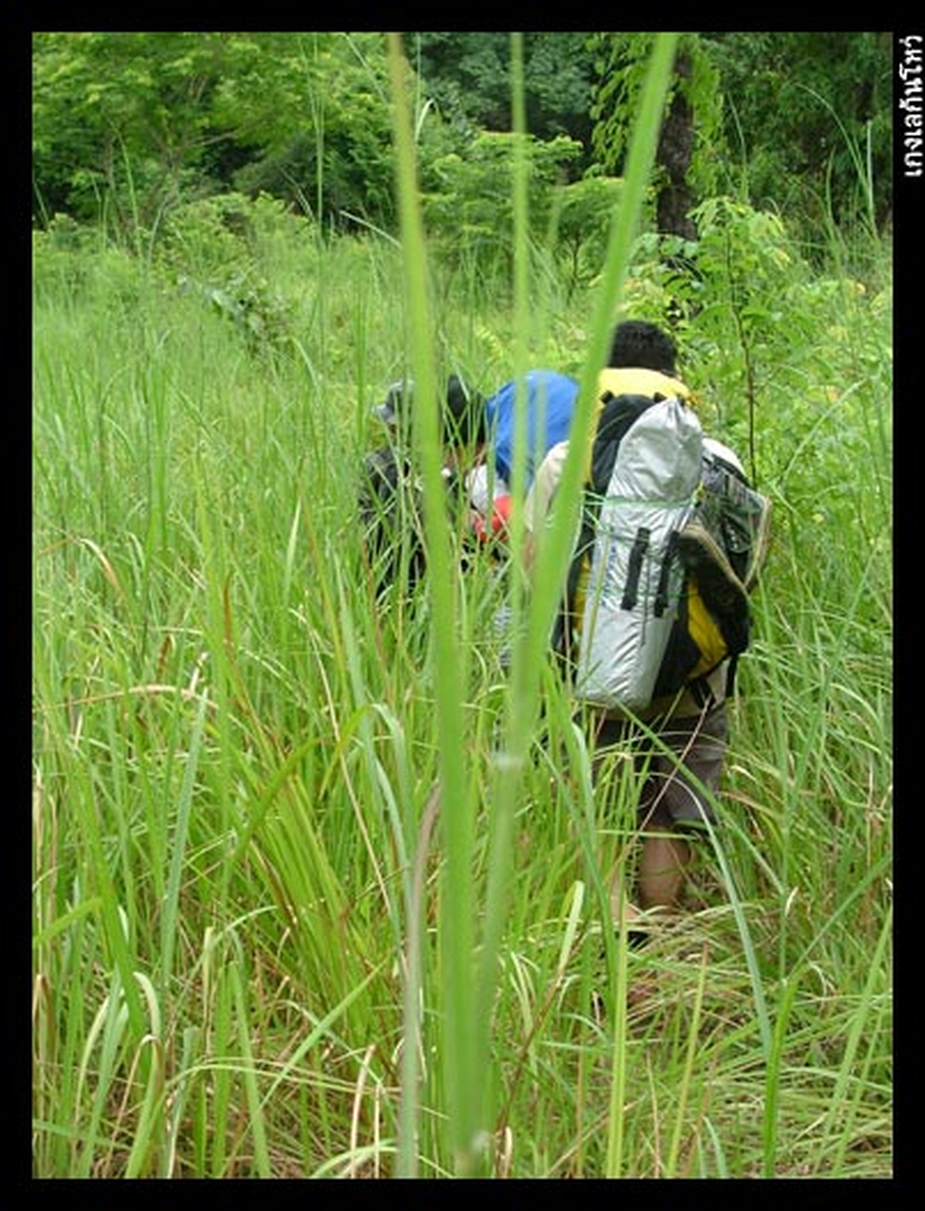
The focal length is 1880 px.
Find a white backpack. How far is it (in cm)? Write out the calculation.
Location: (639, 558)
Opposite edges: (609, 707), (669, 400)
Apparent size = sqrt((669 - 609)^2 + (707 - 400)^2) = 313 px
Real size: about 77.0 cm
Depth = focal length * real size / apparent size = 1880 * 77.0 / 313 = 462.5 cm
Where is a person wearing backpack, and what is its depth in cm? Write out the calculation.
Location: (653, 606)
Opposite edges: (643, 322), (643, 932)
Apparent size = 932 - 322 = 610 px
Real size: about 151.6 cm
Depth = focal length * real size / apparent size = 1880 * 151.6 / 610 = 467.2 cm
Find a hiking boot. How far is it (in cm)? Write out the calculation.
Location: (712, 572)
Opposite edges: (687, 524), (737, 618)
Apparent size = sqrt((737 - 687)^2 + (618 - 524)^2) = 106 px
Real size: about 26.4 cm
Depth = focal length * real size / apparent size = 1880 * 26.4 / 106 = 468.2 cm
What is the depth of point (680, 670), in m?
4.726
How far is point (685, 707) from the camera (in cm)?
490.7
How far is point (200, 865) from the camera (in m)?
3.634
